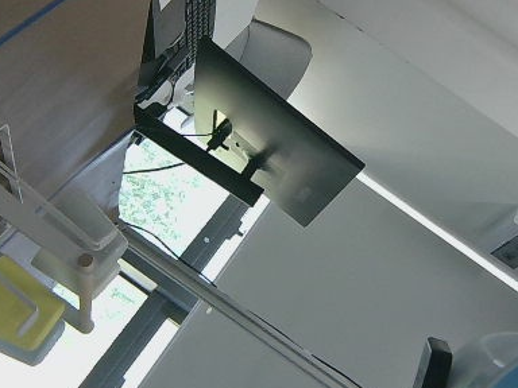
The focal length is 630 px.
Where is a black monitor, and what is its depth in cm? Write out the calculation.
Pixel: (254, 128)
Edges: (195, 83), (334, 196)
Apparent size = sqrt((334 - 195)^2 + (196 - 83)^2) = 179 px
Real size: about 31.2 cm
Distance = focal length * real size / apparent size = 630 * 31.2 / 179 = 109.8 cm
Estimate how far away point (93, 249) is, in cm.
64.5
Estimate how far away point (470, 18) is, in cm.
247.0
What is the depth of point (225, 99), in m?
1.052
